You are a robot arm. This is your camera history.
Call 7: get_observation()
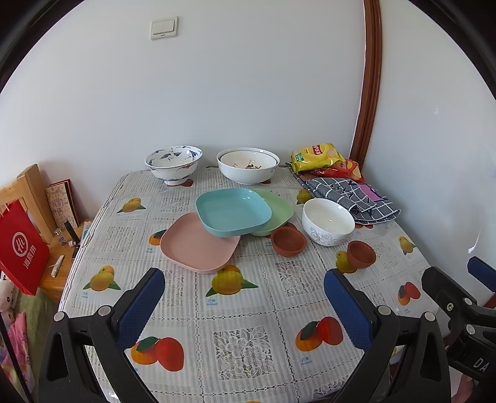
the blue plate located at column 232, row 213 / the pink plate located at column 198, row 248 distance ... 10.4 centimeters
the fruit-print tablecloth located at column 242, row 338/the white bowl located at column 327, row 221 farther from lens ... the white bowl
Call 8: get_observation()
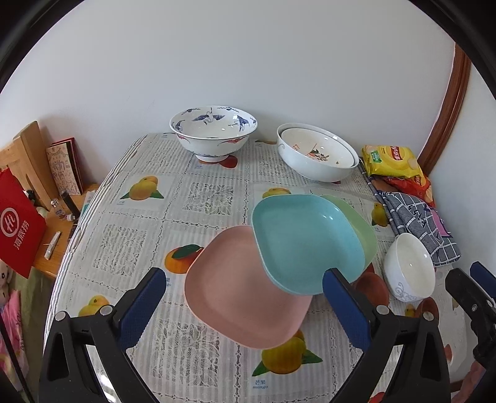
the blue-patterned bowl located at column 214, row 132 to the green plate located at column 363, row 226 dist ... 38.3 centimeters
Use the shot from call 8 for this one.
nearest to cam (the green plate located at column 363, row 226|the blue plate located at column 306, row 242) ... the blue plate
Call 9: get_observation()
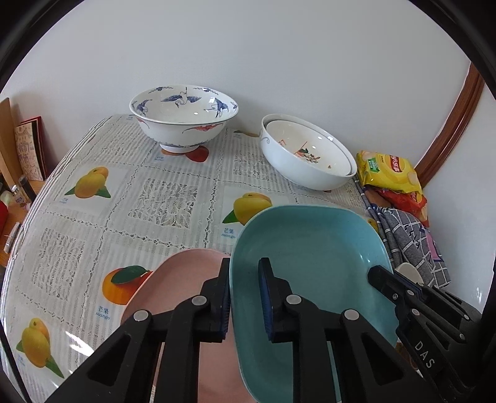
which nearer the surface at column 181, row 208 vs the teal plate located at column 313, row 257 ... the teal plate located at column 313, row 257
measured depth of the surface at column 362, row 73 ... 28.2 centimeters
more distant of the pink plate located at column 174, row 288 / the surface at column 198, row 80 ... the surface at column 198, row 80
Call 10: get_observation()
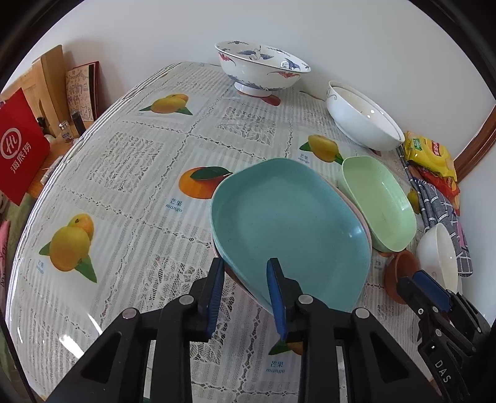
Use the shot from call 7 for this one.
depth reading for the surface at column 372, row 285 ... 30.4 centimeters
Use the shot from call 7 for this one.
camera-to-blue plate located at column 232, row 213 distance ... 40.3 centimeters
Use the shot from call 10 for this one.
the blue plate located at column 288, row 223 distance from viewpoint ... 16.9 centimeters
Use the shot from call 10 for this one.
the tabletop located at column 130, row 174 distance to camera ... 17.6 centimeters
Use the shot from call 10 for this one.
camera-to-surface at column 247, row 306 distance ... 14.5 centimeters
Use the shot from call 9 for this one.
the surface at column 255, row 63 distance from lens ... 29.3 centimeters
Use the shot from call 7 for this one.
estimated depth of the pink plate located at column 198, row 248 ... 35.9 centimeters
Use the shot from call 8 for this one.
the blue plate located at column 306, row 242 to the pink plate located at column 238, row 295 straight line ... 10.9 centimeters
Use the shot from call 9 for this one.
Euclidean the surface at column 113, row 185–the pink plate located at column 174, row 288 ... 17.5 centimeters
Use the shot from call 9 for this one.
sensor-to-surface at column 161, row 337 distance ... 6.2 centimeters
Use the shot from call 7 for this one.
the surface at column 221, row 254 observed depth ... 34.9 centimeters
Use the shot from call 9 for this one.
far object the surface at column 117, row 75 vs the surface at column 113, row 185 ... the surface at column 117, row 75
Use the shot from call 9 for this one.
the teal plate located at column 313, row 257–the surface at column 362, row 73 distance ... 44.5 centimeters
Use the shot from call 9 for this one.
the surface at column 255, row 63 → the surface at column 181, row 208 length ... 32.1 centimeters
